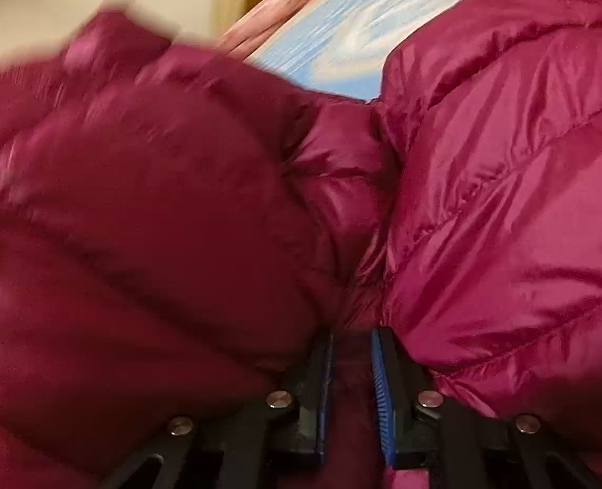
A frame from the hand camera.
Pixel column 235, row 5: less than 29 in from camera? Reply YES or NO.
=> NO
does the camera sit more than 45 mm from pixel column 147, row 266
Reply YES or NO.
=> YES
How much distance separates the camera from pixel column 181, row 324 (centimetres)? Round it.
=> 8 cm
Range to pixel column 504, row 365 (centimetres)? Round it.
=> 7 cm
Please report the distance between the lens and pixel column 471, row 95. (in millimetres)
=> 96 mm
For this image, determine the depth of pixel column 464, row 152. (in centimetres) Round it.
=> 9 cm
